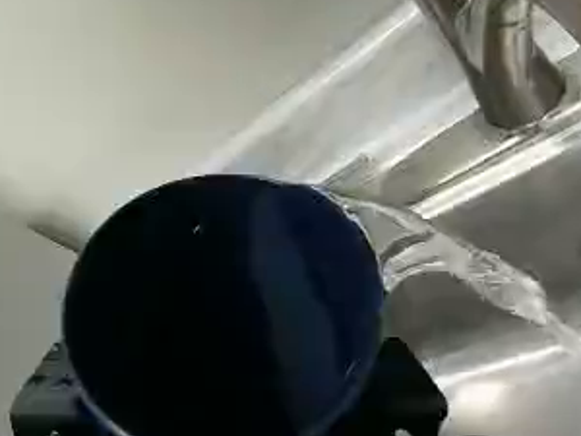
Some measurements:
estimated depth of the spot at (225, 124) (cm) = 51.5
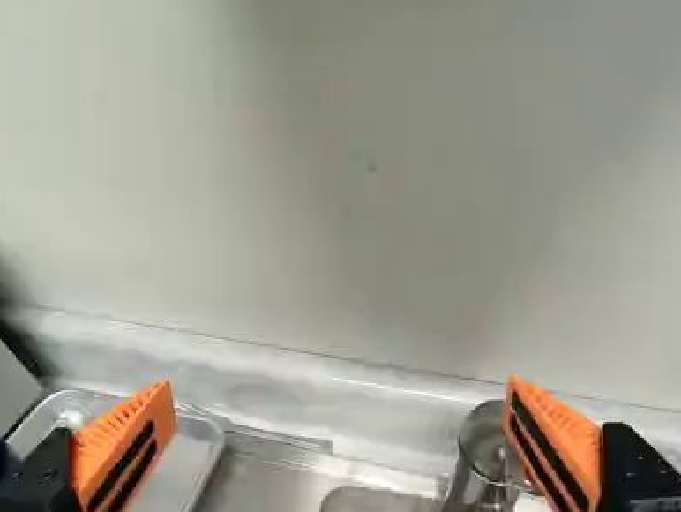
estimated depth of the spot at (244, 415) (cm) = 46.4
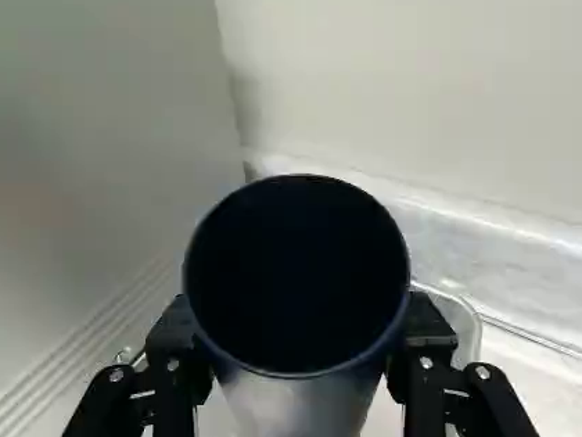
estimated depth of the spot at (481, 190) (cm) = 28.7
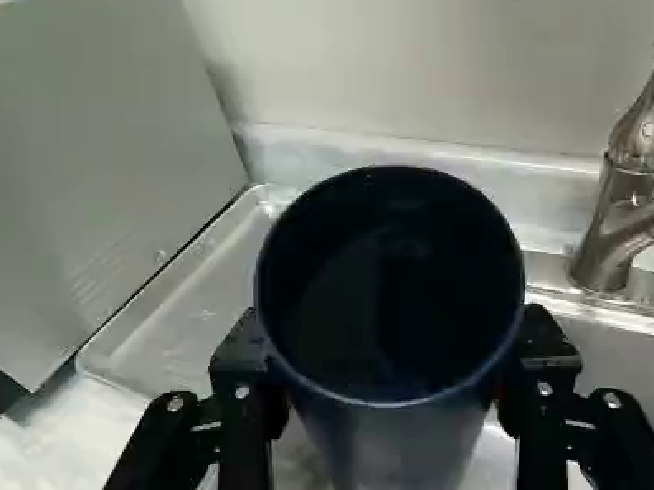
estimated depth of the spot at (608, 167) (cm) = 30.2
